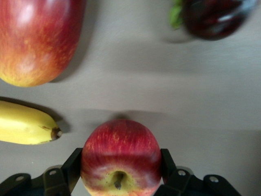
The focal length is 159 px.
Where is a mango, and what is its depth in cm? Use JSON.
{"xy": [36, 39], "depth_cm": 11.6}
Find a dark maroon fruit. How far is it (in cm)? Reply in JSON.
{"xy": [212, 16], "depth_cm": 11.5}
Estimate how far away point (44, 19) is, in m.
0.11
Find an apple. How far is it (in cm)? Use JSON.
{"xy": [121, 161], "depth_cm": 11.8}
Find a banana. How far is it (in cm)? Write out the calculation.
Pixel: (26, 124)
Endpoints: (26, 144), (32, 108)
Span in pixels = √((32 - 26)² + (144 - 108)²) = 36 px
Real span ≈ 3.9 cm
Distance = focal length × real span / span in pixels = 159 × 3.9 / 36 = 17.2 cm
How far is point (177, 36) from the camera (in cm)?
16.3
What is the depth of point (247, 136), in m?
0.19
